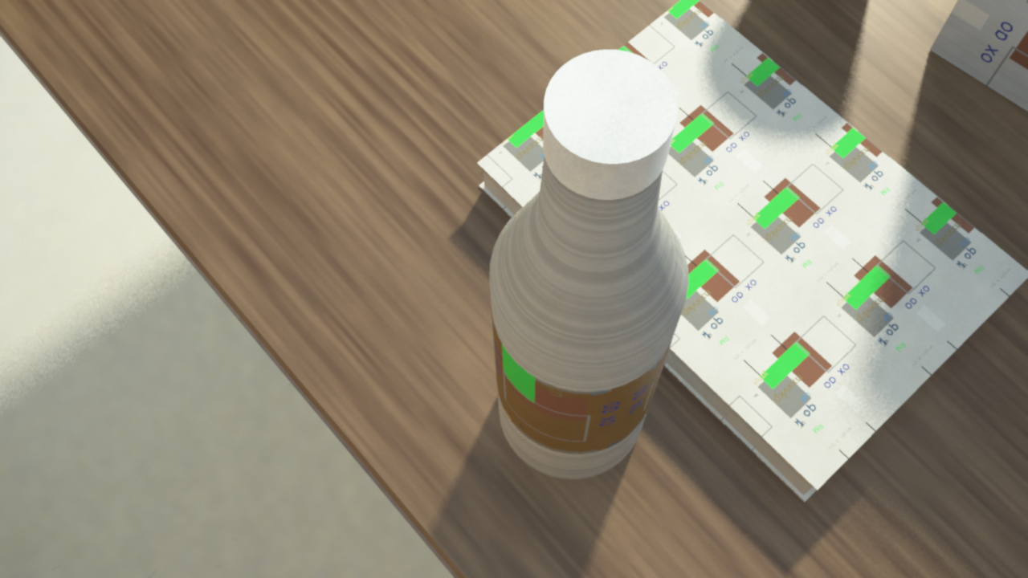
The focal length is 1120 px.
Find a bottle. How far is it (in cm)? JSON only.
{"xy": [589, 271], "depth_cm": 29.5}
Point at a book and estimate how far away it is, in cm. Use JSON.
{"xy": [792, 253], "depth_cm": 46.6}
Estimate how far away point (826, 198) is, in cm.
47.6
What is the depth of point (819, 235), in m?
0.469
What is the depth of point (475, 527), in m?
0.444
